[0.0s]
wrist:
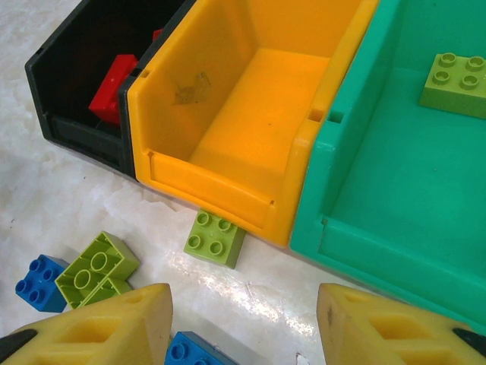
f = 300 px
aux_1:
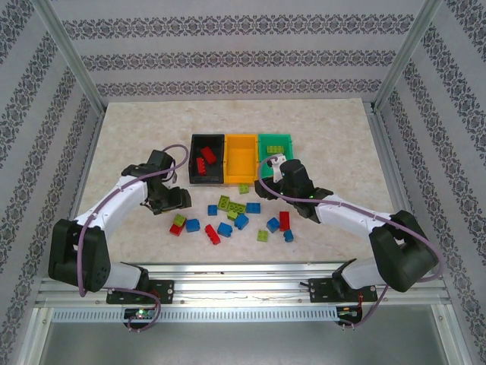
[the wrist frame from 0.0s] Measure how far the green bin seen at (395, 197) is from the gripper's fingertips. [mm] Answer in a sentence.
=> The separation between the fingertips and the green bin seen at (395, 197) measures 141 mm.
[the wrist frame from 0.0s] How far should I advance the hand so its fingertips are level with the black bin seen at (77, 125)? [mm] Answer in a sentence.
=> The axial distance from the jaws to the black bin seen at (77, 125) is 170 mm.
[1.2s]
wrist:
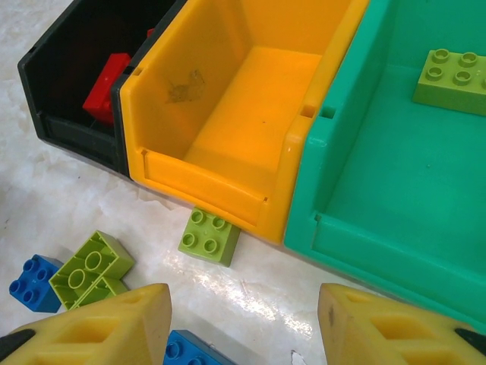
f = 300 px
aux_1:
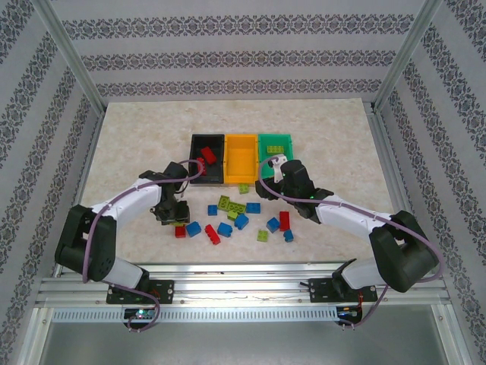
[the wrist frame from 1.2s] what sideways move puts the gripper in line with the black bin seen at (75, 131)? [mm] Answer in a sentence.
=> Seen from the wrist camera, the black bin seen at (75, 131) is offset from the fingertips by 135 mm to the left.
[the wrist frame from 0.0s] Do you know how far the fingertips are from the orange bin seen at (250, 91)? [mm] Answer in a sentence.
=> From the fingertips, the distance to the orange bin seen at (250, 91) comes to 206 mm.
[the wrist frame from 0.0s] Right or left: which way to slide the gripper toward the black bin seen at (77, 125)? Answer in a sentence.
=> Relative to my fingers, the black bin seen at (77, 125) is on my left.
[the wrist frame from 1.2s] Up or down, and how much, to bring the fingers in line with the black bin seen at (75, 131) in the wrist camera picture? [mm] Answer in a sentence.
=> The TCP, moving up or down in the tool frame to center on the black bin seen at (75, 131), needs to go 8 mm up.
